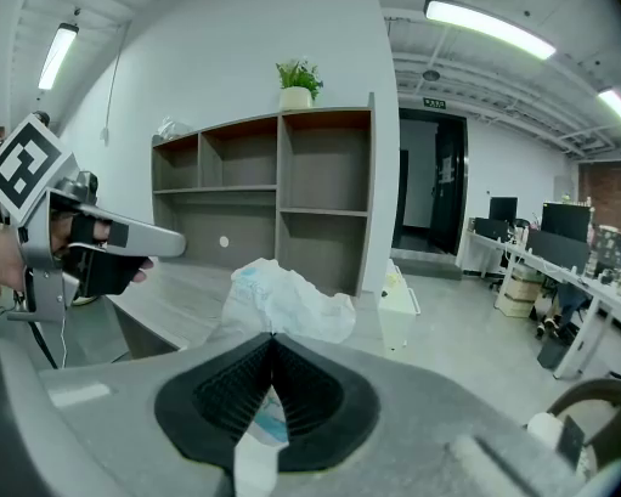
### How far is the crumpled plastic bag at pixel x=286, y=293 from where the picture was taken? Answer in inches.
5.0 inches

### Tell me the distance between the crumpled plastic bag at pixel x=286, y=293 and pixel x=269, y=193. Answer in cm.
56.4 centimetres

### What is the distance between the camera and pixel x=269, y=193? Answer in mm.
627 millimetres

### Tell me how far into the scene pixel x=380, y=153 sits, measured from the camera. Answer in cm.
53.2 centimetres

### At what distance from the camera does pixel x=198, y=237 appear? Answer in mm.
746 millimetres

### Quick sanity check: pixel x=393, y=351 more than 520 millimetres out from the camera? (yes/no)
Yes

